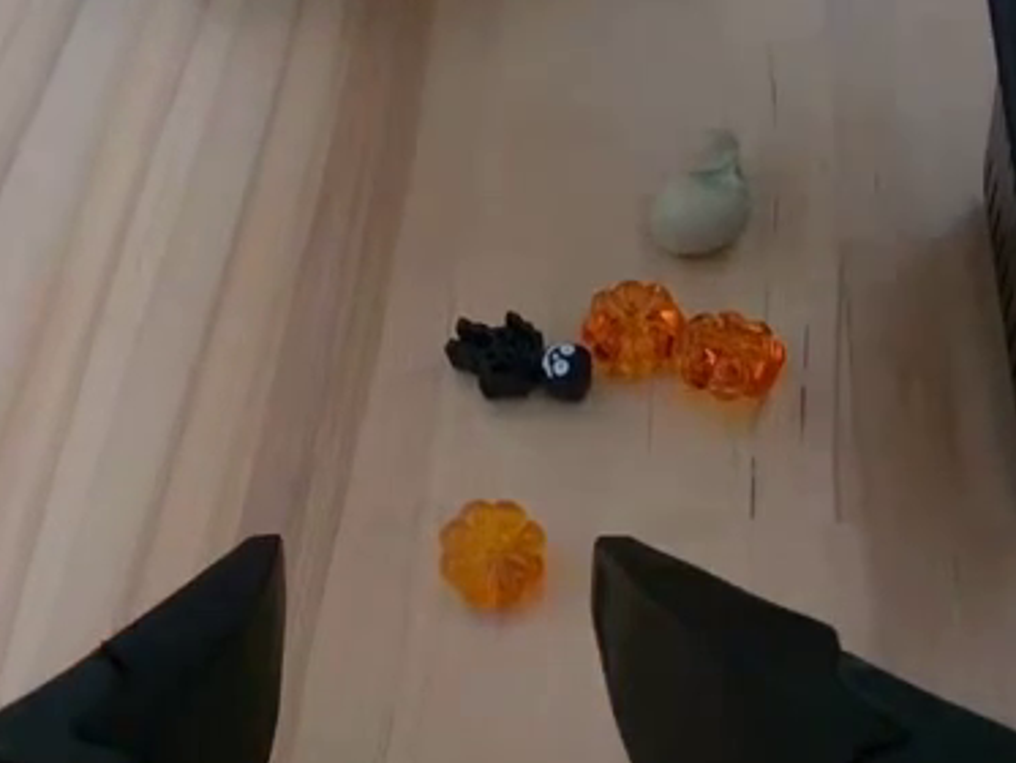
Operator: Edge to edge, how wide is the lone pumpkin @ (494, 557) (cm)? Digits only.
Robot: 2
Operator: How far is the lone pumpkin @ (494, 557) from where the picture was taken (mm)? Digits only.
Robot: 186
